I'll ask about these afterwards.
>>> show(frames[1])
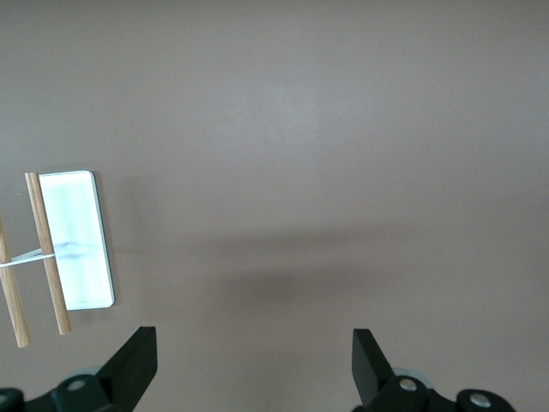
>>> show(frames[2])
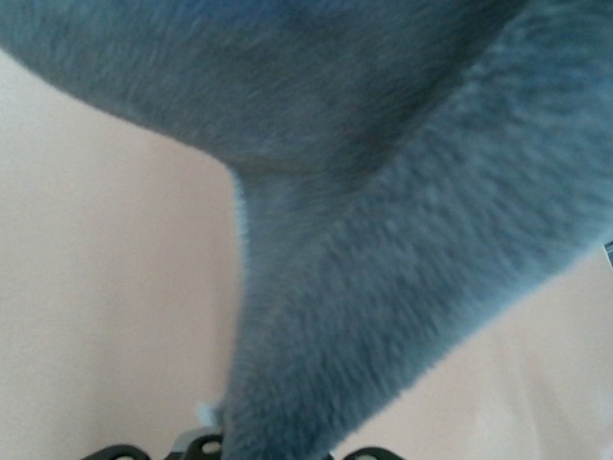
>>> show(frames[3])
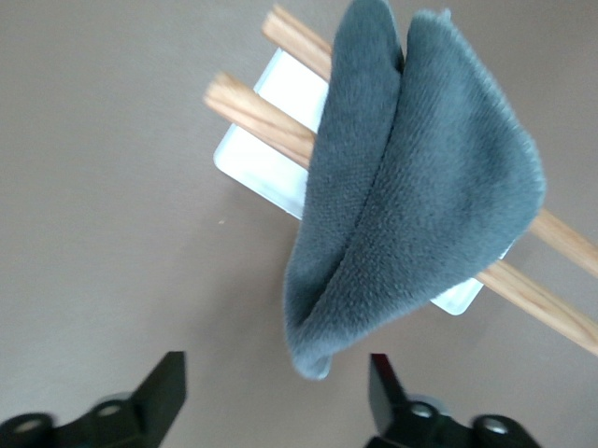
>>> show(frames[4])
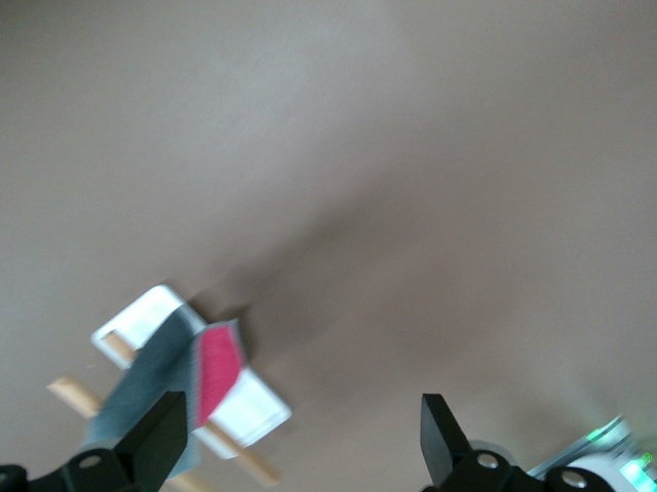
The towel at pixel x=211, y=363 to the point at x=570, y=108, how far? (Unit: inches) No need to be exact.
20 inches

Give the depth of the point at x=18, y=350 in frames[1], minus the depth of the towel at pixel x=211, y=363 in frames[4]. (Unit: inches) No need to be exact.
9 inches

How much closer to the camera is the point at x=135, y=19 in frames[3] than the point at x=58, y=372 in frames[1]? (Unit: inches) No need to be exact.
15 inches

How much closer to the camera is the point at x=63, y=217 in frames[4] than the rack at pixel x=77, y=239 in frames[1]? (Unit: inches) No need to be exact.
6 inches

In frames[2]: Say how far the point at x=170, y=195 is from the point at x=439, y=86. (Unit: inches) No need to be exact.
15 inches

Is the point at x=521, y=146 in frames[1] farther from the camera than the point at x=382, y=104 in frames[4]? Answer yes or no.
Yes

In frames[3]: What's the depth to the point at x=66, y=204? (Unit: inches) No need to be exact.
10 inches

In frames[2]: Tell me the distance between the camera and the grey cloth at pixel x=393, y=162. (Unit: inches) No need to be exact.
4 inches

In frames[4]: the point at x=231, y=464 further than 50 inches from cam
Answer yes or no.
No

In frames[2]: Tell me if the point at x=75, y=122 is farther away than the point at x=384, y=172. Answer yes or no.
Yes

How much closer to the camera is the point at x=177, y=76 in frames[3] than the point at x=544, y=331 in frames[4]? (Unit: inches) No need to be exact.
12 inches

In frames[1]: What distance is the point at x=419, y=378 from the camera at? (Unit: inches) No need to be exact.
24 inches

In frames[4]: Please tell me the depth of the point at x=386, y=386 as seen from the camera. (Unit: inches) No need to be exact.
22 inches

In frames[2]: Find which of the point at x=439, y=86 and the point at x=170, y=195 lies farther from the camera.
The point at x=170, y=195

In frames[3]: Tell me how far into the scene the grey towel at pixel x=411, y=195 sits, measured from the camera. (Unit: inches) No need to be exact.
5 inches

